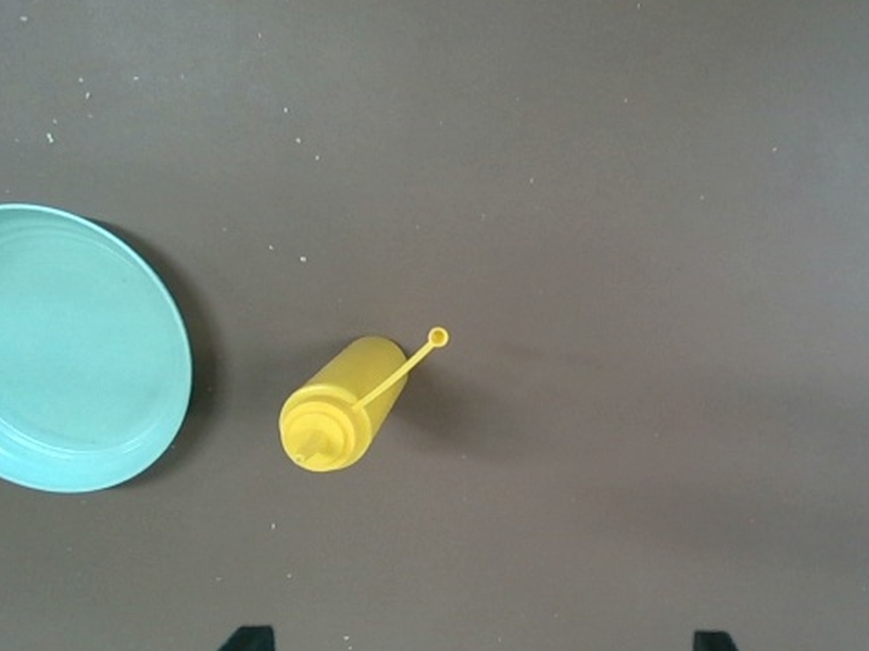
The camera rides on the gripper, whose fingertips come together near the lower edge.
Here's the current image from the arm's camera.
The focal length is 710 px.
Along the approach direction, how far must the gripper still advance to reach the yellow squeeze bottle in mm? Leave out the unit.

197

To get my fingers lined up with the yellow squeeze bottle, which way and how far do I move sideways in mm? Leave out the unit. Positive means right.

-91

